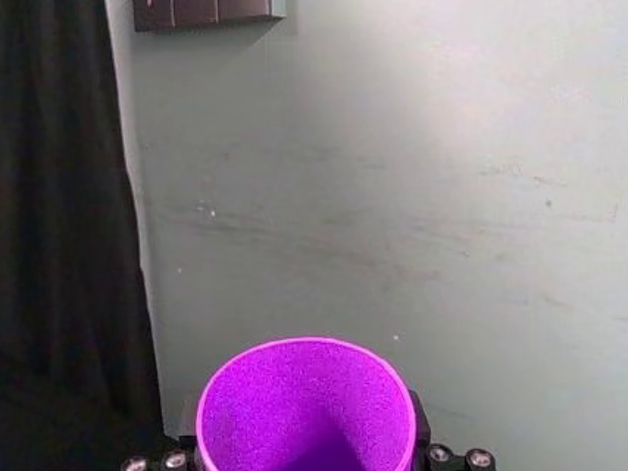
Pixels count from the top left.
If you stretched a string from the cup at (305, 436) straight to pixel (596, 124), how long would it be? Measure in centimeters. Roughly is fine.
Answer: Measured in 3D, the distance from the cup at (305, 436) to pixel (596, 124) is 56cm.
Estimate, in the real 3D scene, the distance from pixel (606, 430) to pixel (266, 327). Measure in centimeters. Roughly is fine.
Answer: Pixel (606, 430) and pixel (266, 327) sit about 47cm from each other.
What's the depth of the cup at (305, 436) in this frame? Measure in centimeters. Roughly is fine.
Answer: The estimated depth of the cup at (305, 436) from the camera is 16cm.
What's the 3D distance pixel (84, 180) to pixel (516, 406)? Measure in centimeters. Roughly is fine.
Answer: Measured in 3D, the distance from pixel (84, 180) to pixel (516, 406) is 69cm.
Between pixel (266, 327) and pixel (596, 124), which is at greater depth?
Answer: Of pixel (266, 327) and pixel (596, 124), the more remote from the camera is pixel (266, 327).
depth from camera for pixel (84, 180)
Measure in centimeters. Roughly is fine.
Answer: The depth of pixel (84, 180) is 89cm.
